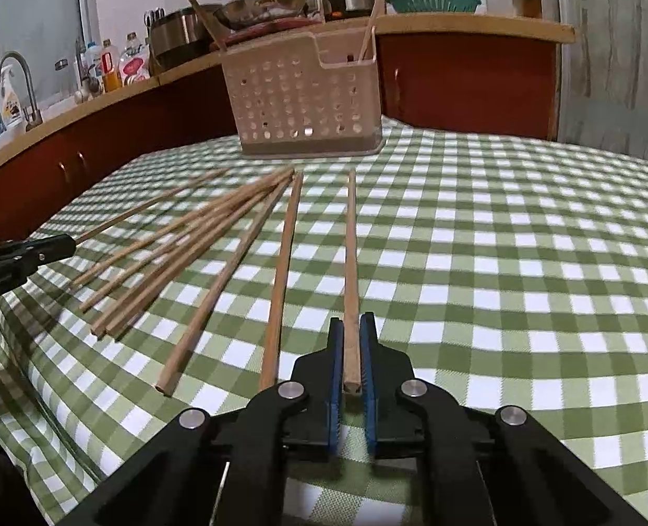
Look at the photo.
The distance between the camera and the basket at (303, 100) comes out to 32.0 cm.
The distance between the camera and point (282, 349) comes out to 15.1 cm.
The distance between the camera and point (461, 283) comes out to 16.5 cm.
The distance between the camera and point (494, 377) comes out to 11.4 cm.
